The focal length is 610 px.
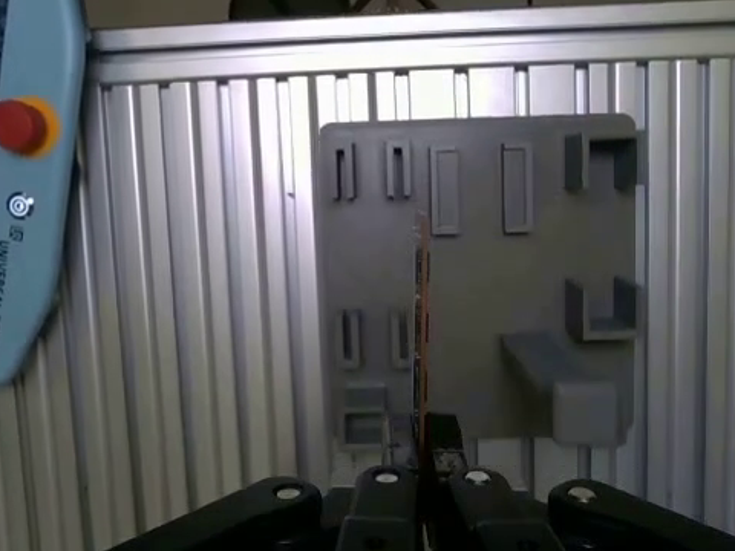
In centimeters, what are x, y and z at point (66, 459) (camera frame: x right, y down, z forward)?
(-21.5, 13.2, 43.5)

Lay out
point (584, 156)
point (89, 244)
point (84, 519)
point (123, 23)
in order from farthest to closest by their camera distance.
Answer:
point (123, 23), point (84, 519), point (89, 244), point (584, 156)

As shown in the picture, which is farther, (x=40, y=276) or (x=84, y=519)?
(x=84, y=519)

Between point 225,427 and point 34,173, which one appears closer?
point 34,173

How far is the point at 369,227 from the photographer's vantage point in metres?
0.400

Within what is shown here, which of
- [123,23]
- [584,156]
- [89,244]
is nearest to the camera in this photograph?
[584,156]

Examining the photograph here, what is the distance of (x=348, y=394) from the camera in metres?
0.406

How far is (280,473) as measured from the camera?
43.2cm

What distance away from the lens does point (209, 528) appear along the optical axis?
0.094 metres

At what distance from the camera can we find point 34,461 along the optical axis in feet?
1.434

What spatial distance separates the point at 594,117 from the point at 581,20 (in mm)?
64

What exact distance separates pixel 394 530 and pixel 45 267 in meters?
0.358

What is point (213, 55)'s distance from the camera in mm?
400

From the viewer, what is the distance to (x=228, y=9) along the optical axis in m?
1.239

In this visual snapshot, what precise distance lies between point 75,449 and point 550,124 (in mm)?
398

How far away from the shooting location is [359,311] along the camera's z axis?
1.329 ft

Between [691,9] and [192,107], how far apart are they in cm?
33.3

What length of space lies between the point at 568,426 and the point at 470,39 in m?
0.255

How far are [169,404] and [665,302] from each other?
34.9cm

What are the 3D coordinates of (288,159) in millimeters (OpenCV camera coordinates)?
(-53, -78, 405)

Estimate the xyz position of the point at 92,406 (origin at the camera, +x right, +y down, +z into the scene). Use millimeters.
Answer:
(-194, 92, 429)

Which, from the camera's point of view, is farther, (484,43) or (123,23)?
(123,23)

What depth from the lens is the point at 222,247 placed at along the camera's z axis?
41.2 centimetres
